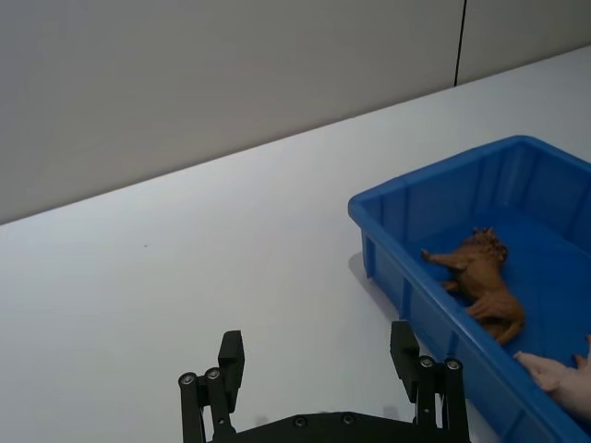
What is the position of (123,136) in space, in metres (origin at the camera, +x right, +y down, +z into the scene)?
(-0.199, -0.092, 0.415)

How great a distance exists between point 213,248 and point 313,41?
287 millimetres

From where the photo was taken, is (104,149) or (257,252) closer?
(257,252)

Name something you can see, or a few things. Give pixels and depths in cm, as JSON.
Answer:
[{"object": "box", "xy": [435, 180], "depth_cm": 27.5}, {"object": "brown doll", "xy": [481, 281], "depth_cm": 24.0}]

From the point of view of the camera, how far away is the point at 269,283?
11.80 inches

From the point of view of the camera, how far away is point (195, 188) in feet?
1.31

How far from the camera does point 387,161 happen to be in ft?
1.35

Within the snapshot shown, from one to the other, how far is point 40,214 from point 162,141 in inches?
6.00

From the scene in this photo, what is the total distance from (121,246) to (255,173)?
16.0cm

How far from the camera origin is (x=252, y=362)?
0.25 meters

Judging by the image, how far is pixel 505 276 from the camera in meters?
0.28

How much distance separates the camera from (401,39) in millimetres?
491

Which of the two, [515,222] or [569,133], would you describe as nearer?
[515,222]

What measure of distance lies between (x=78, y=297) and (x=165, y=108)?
227 millimetres

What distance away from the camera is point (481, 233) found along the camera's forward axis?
0.892ft

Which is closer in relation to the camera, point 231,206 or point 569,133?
point 231,206

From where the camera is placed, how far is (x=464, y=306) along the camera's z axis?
0.26m

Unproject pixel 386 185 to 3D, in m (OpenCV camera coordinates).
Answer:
(0.065, -0.022, 0.264)
